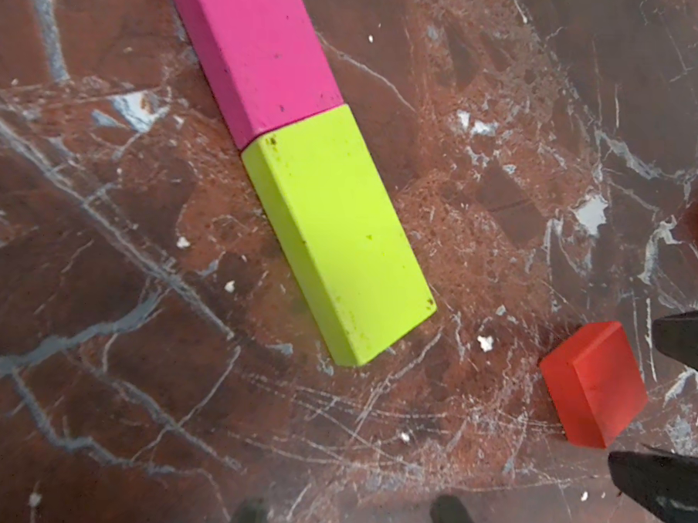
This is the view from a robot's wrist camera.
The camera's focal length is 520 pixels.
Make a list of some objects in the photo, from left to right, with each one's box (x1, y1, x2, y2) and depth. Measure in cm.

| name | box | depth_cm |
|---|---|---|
| yellow-green block | [242, 106, 435, 366] | 13.3 |
| red block | [540, 322, 647, 448] | 17.3 |

